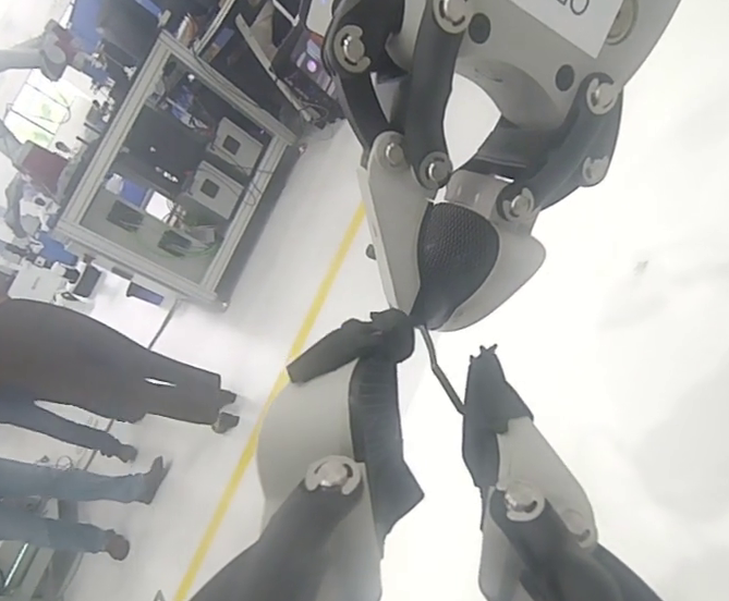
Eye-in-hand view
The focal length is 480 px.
The distance between the lens and pixel [566, 78] is 13 centimeters.
The camera sees pixel [172, 96] at a depth of 324 centimeters.
Pixel [603, 397] appears at a camera distance of 31 centimeters.
In camera coordinates, pixel [498, 321] has a depth of 42 centimeters.
